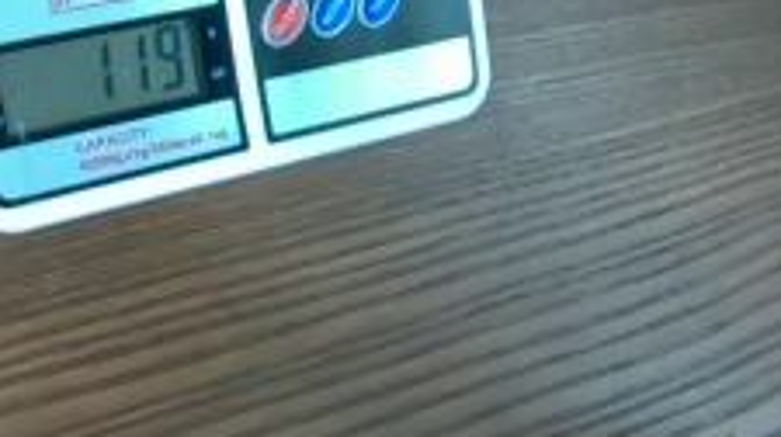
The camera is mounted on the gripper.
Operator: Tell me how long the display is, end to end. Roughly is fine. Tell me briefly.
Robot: End to end, the display spans about 51 mm.
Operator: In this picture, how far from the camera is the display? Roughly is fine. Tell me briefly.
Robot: From where the picture was taken, the display is about 273 mm away.
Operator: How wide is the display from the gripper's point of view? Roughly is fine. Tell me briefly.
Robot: The true width of the display is 20 mm.
